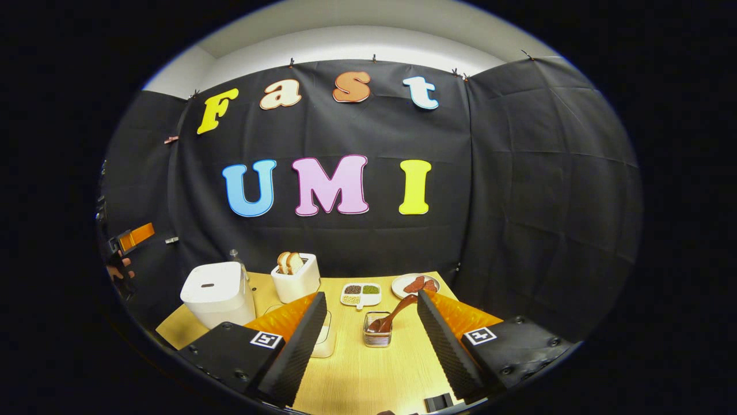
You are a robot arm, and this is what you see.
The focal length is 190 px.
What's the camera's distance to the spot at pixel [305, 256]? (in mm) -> About 724mm.
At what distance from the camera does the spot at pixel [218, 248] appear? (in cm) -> Around 74.2cm.
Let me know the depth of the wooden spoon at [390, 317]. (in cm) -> About 41.0cm from the camera.
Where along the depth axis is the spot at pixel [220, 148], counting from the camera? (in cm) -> It's 69.3cm away.
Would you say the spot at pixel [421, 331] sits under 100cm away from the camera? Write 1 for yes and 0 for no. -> 1
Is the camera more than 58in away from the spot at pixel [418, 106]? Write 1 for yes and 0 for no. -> 0
